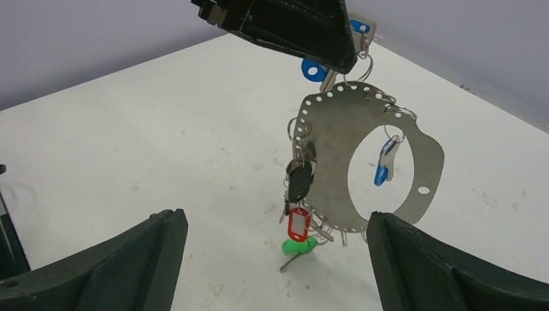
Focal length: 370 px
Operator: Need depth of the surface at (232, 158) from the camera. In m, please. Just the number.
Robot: 0.525
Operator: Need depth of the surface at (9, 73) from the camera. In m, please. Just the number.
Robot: 0.592
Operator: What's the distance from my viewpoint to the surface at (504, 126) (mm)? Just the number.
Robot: 588
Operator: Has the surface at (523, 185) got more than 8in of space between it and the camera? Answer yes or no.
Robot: yes
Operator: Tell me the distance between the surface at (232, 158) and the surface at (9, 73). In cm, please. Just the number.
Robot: 39.1
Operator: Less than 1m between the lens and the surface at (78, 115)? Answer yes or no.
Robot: yes
